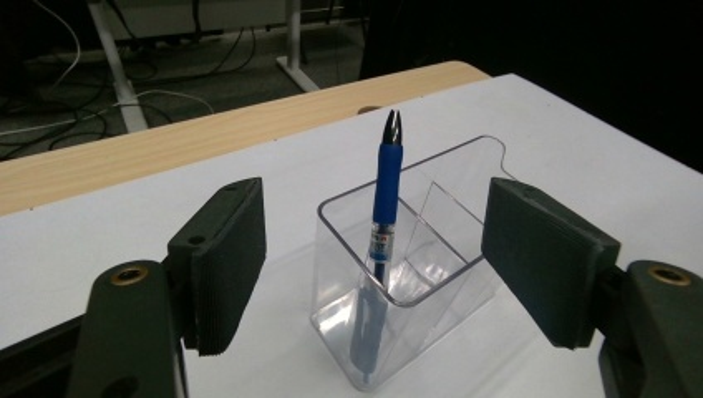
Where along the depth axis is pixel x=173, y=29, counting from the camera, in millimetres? 1348 millimetres
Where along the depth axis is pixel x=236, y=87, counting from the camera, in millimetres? 1643 millimetres
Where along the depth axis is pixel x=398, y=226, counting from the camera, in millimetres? 187 millimetres
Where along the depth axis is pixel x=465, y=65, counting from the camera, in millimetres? 585 millimetres
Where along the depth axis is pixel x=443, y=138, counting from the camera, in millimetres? 395 millimetres
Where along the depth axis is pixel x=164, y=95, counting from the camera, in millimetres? 1530 millimetres
